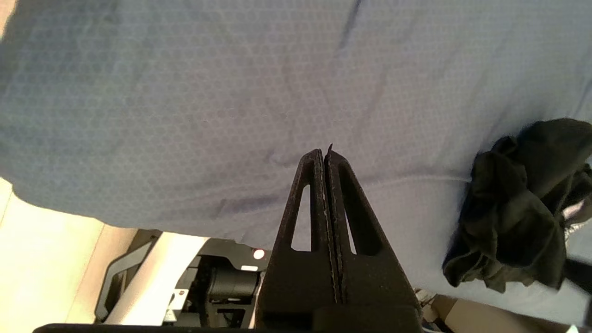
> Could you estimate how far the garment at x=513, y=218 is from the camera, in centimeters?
33.3 centimeters.
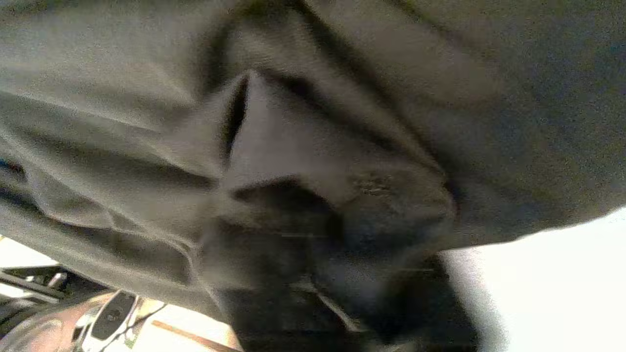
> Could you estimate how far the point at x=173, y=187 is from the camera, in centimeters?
11.3 centimeters.
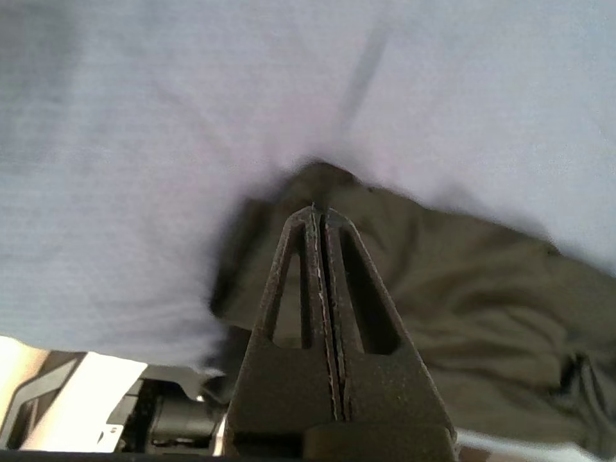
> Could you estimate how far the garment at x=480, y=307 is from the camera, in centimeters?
34.4 centimeters.
